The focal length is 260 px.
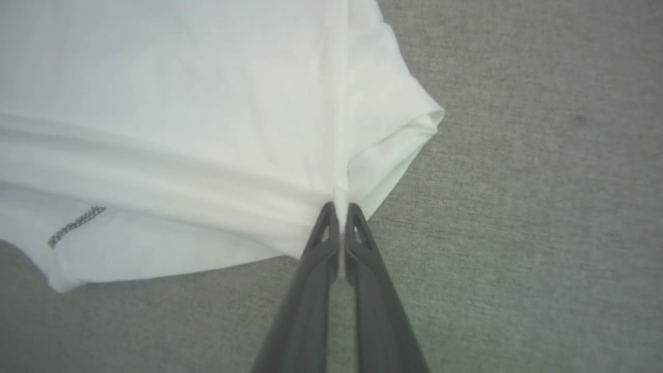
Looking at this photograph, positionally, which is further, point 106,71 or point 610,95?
point 106,71

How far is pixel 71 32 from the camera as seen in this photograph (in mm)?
146

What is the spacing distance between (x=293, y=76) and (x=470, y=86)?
8.3cm

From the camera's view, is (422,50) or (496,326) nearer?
(496,326)

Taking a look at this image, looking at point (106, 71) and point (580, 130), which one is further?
point (106, 71)

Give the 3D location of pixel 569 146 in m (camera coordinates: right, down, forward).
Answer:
(0.099, -0.017, 0.105)

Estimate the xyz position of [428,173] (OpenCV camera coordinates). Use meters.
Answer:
(0.040, -0.005, 0.109)

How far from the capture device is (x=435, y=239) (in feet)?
0.340

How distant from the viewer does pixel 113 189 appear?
124mm

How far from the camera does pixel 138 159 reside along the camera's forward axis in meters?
0.127

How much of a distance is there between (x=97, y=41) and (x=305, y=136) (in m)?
0.143

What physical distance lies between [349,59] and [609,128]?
0.117 m

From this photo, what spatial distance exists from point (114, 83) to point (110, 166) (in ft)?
0.158

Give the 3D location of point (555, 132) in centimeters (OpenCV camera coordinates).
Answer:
(9.4, -2.3, 10.6)

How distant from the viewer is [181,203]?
12.1 centimetres

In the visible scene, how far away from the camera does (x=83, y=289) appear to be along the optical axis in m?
0.122

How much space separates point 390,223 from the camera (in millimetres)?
107

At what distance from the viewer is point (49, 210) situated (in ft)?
0.415

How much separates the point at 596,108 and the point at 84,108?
25.4 centimetres

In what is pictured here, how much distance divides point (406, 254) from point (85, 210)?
159 millimetres

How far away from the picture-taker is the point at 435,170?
0.109m
